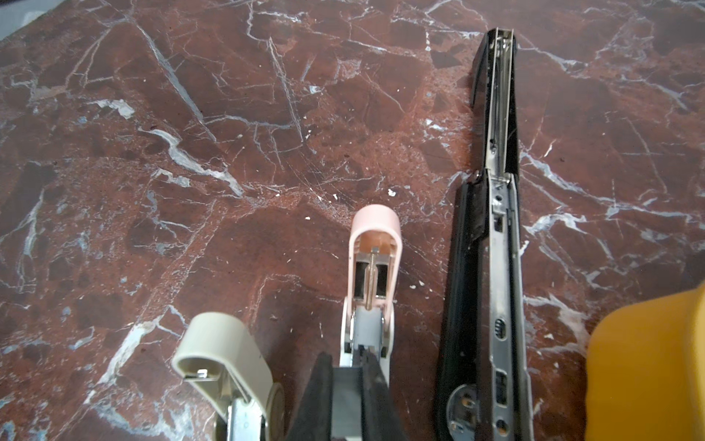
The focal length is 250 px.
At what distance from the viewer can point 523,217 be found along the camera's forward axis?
174 millimetres

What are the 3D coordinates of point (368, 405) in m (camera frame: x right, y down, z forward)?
(0.007, 0.047, 0.068)

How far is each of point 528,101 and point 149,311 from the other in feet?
1.08

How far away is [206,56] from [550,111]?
33.0 centimetres

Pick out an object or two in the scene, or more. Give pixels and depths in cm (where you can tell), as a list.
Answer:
- black stapler [500, 228]: 14.4 cm
- pink stapler [375, 236]: 10.4 cm
- tray [649, 362]

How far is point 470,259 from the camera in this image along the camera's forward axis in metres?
0.15

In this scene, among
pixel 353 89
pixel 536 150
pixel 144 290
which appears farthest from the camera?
pixel 353 89

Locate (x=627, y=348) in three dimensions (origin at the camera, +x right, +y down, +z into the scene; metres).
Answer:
(0.131, 0.054, 0.114)

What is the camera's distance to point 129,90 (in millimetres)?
246

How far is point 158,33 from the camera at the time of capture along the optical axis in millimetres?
280

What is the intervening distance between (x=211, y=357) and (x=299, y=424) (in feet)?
0.14

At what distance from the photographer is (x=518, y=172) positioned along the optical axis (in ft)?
0.51

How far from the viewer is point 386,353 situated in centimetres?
13.0

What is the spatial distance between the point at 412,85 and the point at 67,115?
1.076 ft

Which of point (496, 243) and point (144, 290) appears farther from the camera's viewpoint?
point (144, 290)

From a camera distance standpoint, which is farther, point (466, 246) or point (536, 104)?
point (536, 104)

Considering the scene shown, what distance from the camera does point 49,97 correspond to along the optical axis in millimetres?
248

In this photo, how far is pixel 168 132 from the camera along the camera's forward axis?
0.22 meters
